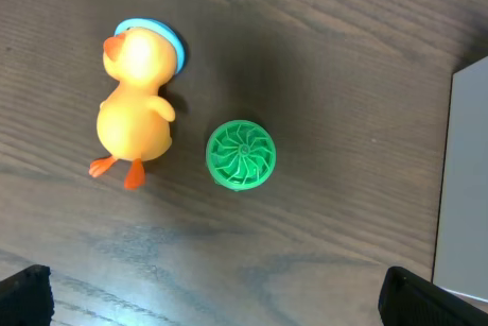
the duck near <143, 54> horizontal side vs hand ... Left.
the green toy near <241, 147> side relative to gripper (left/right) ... Right.
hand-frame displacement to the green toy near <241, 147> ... Right 2.2cm / down 2.7cm / forward 15.8cm.
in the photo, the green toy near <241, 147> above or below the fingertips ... Above.
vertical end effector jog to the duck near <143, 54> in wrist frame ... Up 3.5cm.
